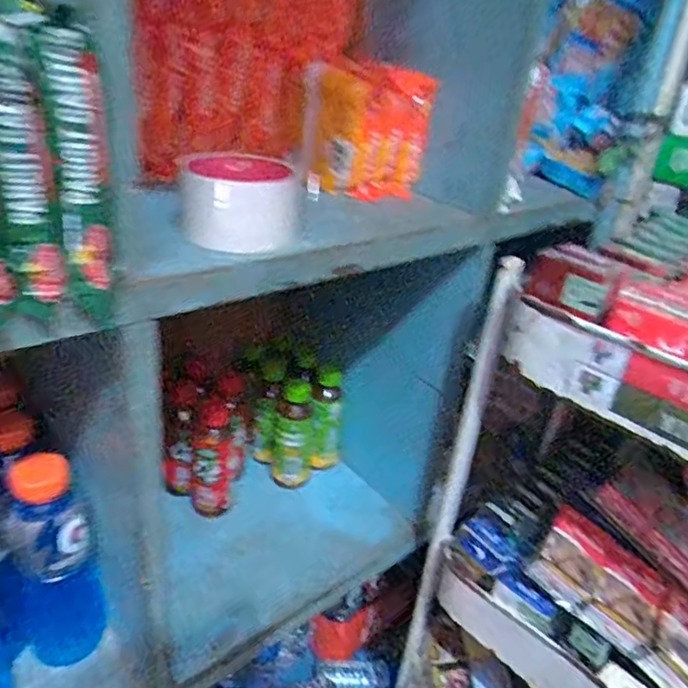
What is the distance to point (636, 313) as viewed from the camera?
411 millimetres

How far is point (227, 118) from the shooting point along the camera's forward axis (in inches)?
21.40

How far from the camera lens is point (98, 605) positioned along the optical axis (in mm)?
580

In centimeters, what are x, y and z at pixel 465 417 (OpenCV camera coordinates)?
(12.0, 7.2, 58.0)

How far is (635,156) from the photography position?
623 millimetres

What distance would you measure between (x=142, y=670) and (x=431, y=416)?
1.283ft

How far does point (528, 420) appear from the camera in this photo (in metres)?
0.720

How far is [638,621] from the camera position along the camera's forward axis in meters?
0.512

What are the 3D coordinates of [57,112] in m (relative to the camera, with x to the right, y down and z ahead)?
(-0.126, -0.102, 0.259)

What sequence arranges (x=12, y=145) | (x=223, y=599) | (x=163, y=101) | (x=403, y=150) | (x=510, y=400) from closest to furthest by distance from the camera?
1. (x=12, y=145)
2. (x=163, y=101)
3. (x=403, y=150)
4. (x=223, y=599)
5. (x=510, y=400)

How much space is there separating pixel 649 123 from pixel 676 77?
47 mm

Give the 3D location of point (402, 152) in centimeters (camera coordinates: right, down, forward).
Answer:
(5.5, -17.9, 55.1)

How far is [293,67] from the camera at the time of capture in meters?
0.558

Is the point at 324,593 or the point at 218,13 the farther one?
the point at 324,593

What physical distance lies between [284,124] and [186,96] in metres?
0.101

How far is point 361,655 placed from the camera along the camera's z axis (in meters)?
0.943

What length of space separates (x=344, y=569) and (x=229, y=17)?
1.898 ft

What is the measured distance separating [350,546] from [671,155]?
57.0 centimetres

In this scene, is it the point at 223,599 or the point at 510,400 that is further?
the point at 510,400

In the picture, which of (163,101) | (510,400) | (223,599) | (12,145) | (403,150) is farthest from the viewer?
(510,400)

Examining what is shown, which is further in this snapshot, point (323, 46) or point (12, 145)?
point (323, 46)

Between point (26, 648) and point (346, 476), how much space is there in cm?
38.1

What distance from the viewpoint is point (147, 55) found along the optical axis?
0.480m
